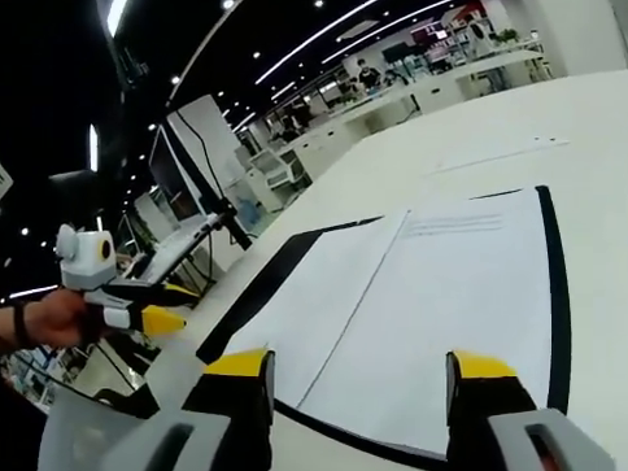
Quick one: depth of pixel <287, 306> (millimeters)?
The camera is 367 millimeters from pixel <287, 306>.
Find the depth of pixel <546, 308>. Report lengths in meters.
Close to 0.143 meters.
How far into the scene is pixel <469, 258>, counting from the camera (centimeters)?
Approximately 23.5 centimeters.
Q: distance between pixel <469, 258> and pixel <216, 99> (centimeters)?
580.8 centimeters or so.
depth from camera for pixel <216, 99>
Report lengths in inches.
About 190.8 inches.
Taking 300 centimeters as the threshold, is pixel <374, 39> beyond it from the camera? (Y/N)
Y
